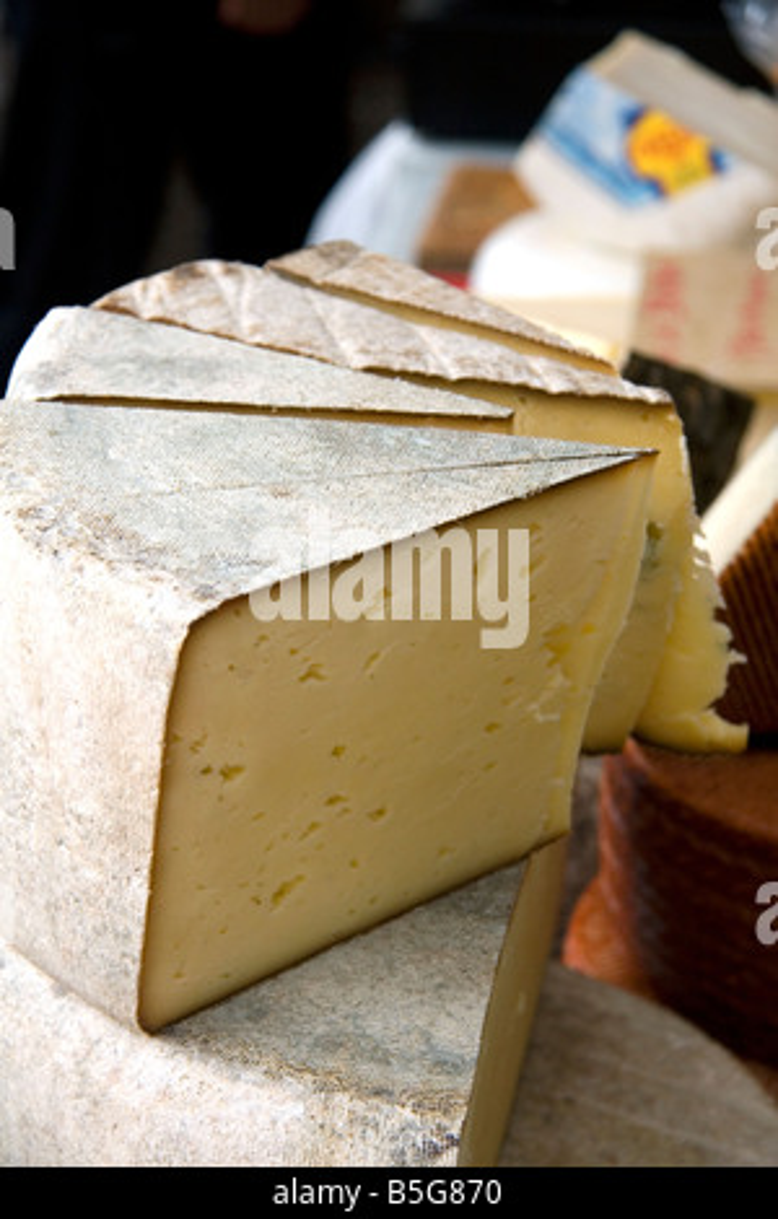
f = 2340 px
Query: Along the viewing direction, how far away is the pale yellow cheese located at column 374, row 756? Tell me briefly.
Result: 51.6 centimeters or so.
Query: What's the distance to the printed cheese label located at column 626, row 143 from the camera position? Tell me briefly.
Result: About 100.4 centimeters.
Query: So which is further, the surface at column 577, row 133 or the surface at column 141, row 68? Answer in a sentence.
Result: The surface at column 141, row 68 sits farther back.
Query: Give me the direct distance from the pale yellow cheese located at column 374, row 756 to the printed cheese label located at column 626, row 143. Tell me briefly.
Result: roughly 55.1 centimeters
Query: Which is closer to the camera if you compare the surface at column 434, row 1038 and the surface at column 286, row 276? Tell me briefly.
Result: The surface at column 434, row 1038, it seems.
